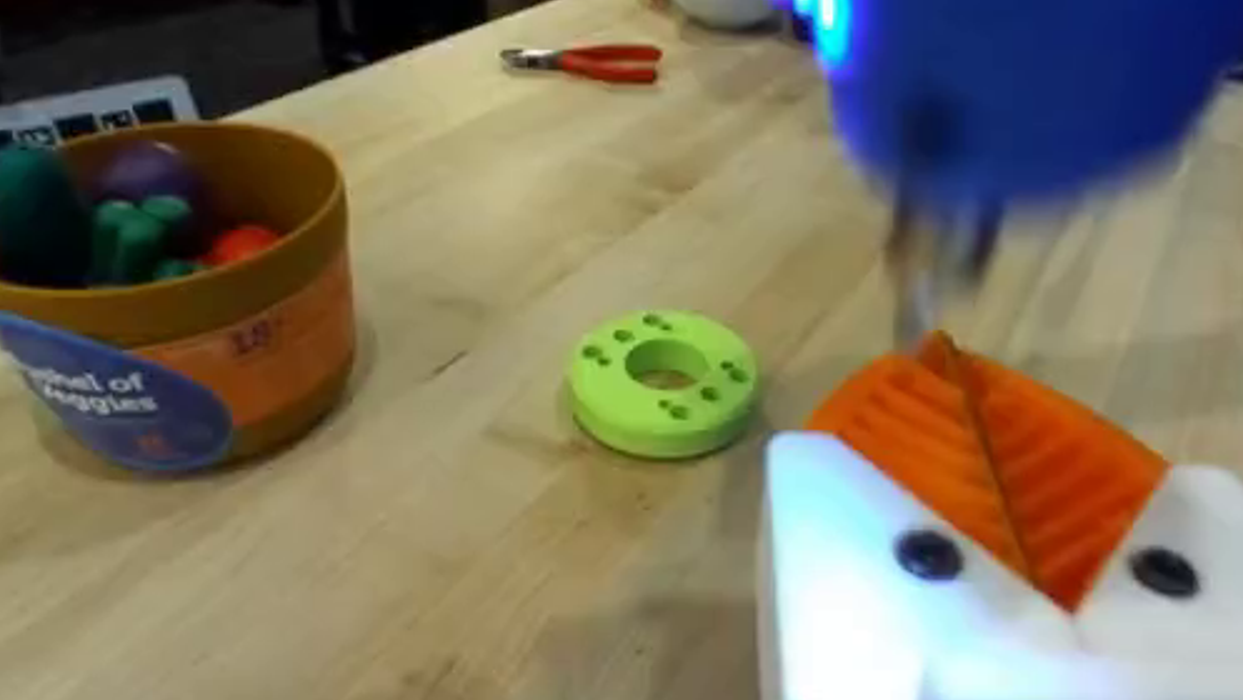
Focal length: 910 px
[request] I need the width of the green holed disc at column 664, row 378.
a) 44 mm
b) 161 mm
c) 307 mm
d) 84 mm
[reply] d
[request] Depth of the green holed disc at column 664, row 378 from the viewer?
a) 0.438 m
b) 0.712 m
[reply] a
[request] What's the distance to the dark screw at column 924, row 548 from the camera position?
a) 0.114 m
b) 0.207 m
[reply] a
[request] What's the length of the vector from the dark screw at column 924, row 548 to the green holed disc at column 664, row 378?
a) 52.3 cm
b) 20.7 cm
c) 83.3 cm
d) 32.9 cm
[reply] d
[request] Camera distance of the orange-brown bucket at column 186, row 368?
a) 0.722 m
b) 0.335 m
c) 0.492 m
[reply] b
